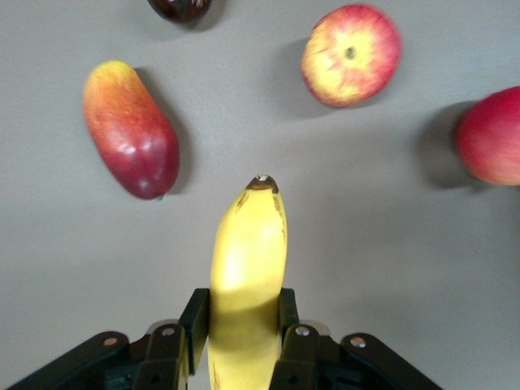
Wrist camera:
Tell me if the mango near [129, 129] would slide into a 0.13m opening without touching the sides. (yes/no) -> yes
What is the longest measurement of the mango near [129, 129] in m? Roughly is fine. -> ~0.11m
Give an estimate of the distance between the mango near [129, 129] and the banana near [249, 260]. [m] Roughly is fine. -> ~0.17m
Which lies at a shorter distance from the camera: the banana near [249, 260] or the mango near [129, 129]? -> the banana
